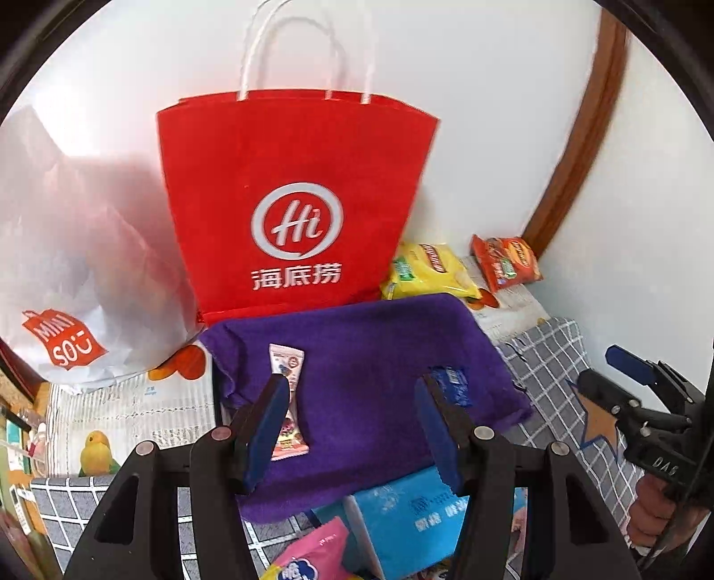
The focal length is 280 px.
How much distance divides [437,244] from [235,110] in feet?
1.411

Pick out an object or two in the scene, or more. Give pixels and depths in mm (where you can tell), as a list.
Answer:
- yellow chip bag (428, 272): 406 mm
- orange chip bag (506, 261): 482 mm
- white Miniso bag (75, 267)
- small blue snack packet (453, 383): 303 mm
- pink snack stick (288, 363): 289 mm
- blue tissue pack (414, 517): 166 mm

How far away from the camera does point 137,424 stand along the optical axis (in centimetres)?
21.6

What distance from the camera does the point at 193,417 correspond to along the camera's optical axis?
24.4cm

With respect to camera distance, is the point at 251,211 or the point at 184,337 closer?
the point at 251,211

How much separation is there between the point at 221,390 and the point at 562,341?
0.567 m

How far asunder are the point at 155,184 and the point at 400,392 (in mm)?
373

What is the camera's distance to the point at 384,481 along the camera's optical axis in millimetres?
199

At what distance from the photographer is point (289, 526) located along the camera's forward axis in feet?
0.618

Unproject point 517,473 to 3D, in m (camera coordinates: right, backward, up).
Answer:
(0.050, -0.061, -0.049)

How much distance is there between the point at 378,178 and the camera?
0.223m

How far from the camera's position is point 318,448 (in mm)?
247

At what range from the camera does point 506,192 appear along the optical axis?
0.448m

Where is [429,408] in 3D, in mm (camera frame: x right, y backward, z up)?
(29, -95, -37)

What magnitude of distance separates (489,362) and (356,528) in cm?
25.1

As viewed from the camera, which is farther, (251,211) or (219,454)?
(251,211)

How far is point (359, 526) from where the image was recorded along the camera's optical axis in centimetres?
17.0

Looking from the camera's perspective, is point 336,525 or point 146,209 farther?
point 146,209
